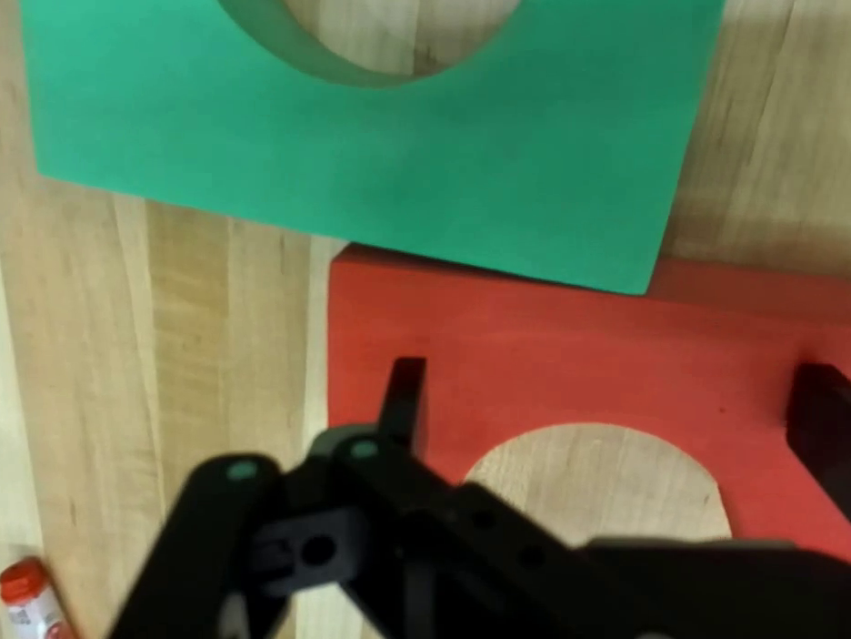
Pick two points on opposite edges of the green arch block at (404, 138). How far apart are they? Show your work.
Actual size ≈ 14.9 cm
Edges: (35, 138), (686, 138)
Apparent size = 686 − 35 = 651 px
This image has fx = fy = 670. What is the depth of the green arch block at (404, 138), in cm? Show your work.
Depth = focal length × actual size ÷ apparent size = 670 × 14.9 ÷ 651 = 15.3 cm
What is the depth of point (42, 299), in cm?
22.3
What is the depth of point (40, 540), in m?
0.265
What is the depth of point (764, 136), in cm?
17.3
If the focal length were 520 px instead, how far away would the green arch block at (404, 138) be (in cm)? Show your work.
Depth = focal length × actual size ÷ apparent size = 520 × 14.9 ÷ 651 = 11.9 cm
